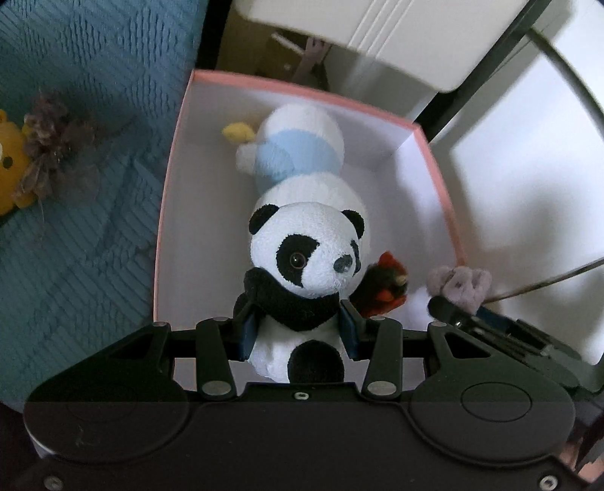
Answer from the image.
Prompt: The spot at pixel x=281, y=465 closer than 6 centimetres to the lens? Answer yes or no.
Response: yes

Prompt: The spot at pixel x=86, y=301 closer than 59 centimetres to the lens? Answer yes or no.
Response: yes

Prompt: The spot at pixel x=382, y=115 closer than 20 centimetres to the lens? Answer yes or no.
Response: no

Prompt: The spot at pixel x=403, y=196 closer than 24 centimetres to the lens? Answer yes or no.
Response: no

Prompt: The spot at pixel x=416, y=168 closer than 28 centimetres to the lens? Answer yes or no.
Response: no

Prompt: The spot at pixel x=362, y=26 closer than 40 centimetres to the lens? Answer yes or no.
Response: yes

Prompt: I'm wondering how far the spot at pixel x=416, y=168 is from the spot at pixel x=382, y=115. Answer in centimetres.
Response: 9.4

